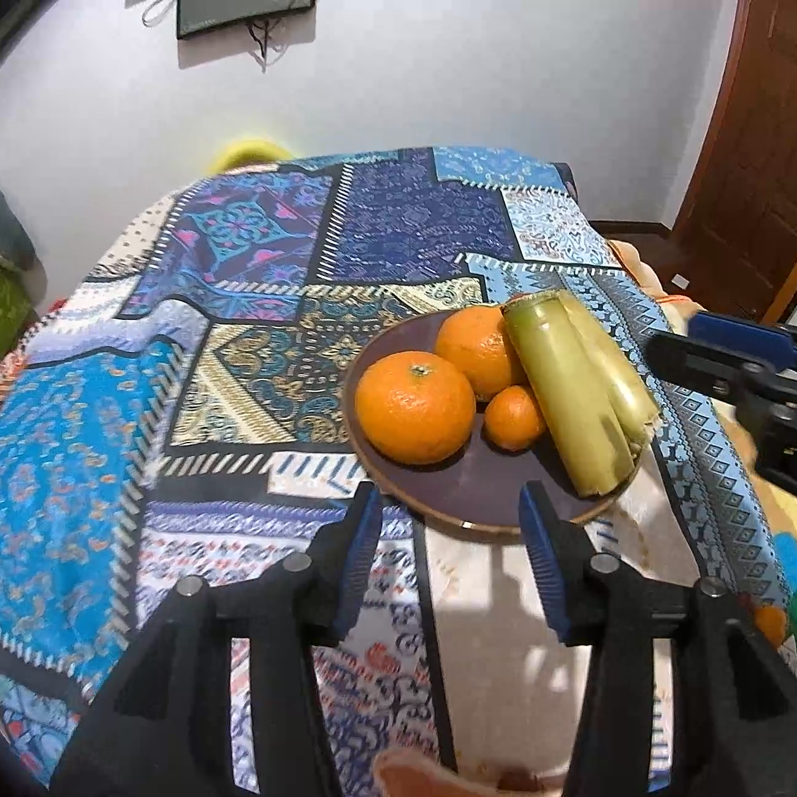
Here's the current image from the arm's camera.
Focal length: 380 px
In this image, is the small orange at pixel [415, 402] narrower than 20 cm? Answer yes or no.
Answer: Yes.
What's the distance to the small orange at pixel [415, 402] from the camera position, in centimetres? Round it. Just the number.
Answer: 18
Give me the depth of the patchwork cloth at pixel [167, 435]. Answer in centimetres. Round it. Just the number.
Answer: 19
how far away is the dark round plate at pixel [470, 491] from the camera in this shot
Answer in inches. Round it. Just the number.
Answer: 8
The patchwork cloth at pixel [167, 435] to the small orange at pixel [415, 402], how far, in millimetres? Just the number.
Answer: 170
